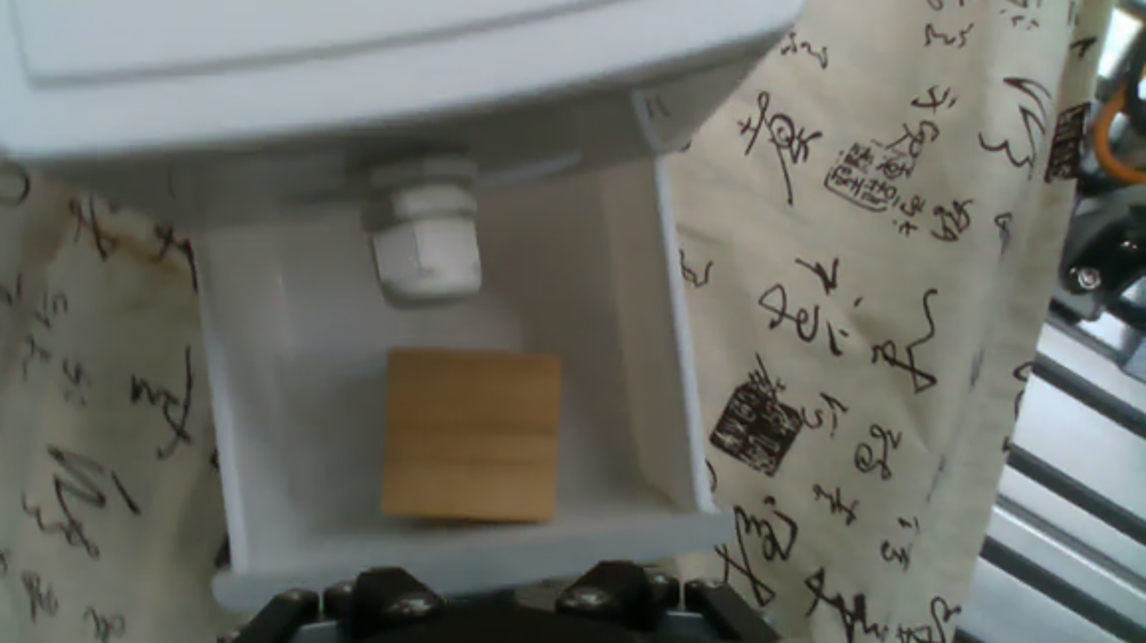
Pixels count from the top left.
Going by the photo, to move the cloth seen at (870, 177) to where the wooden block seen at (473, 399) is, would you go right or left? left
When the wooden block seen at (473, 399) is moved to the cloth seen at (870, 177), is the motion up or down in the image? up
Is the wooden block seen at (473, 399) narrow enough relative to a 90mm gripper opening? Answer yes or no. Yes
